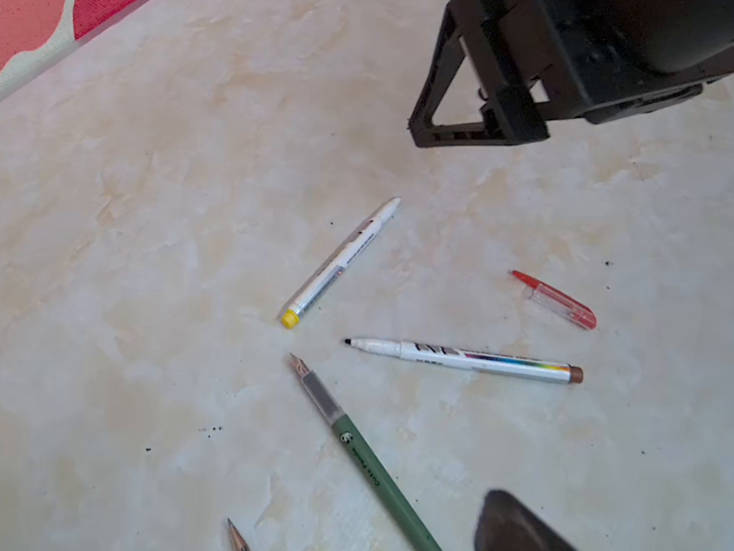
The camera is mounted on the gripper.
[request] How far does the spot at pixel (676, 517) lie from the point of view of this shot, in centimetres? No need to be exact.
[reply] That's 36 cm.
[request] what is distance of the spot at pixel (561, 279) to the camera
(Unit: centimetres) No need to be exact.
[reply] Approximately 42 cm.
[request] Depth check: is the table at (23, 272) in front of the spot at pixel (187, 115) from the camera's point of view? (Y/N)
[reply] Y.
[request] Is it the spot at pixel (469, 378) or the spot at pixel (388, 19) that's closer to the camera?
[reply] the spot at pixel (469, 378)
